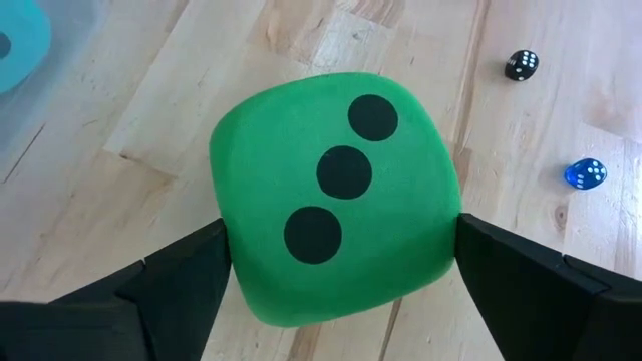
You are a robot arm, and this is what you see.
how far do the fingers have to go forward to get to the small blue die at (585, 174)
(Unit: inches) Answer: 3.2 inches
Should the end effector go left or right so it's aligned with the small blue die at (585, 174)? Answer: Right
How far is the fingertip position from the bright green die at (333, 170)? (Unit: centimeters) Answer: 2.3 centimeters
